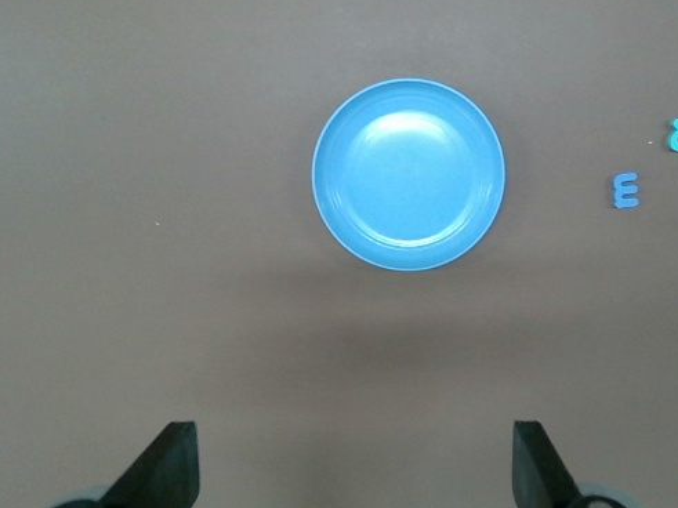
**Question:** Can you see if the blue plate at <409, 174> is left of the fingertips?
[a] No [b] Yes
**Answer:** [a]

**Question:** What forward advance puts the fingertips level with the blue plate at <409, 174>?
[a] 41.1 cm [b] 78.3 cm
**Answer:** [a]

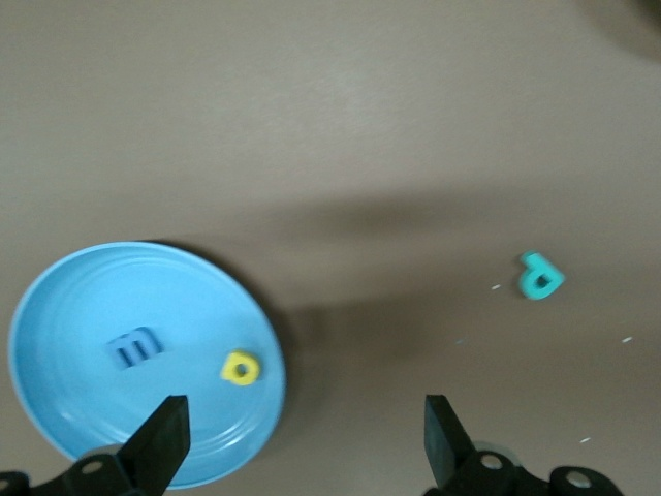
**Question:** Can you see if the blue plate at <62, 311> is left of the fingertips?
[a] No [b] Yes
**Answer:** [b]

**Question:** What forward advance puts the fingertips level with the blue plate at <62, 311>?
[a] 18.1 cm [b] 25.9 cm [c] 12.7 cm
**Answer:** [c]

